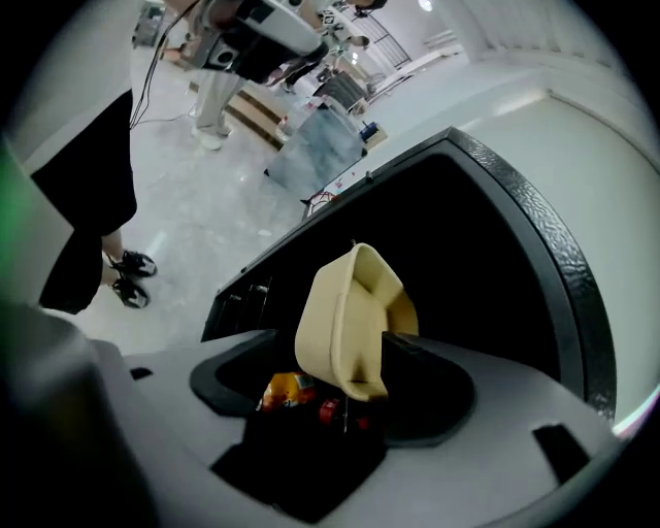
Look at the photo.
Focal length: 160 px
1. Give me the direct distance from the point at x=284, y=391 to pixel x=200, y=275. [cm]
82.3cm
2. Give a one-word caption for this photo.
Gripping
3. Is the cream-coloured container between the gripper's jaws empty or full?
The cream-coloured container looks empty.
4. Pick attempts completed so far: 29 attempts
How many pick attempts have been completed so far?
So far, 29 attempts have been completed.
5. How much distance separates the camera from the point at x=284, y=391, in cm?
21.1cm
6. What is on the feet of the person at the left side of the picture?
The person is wearing black and white shoes.
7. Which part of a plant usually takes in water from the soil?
The roots
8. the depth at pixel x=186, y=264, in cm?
66.9cm
